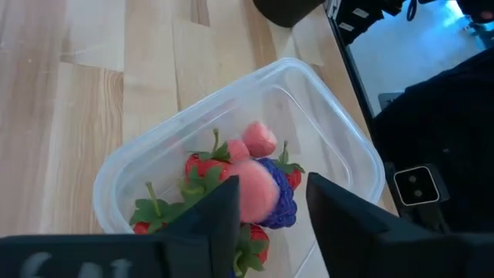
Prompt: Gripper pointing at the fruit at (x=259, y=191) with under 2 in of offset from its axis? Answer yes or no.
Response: yes

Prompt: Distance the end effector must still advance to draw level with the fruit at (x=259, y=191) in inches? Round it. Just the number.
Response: 2

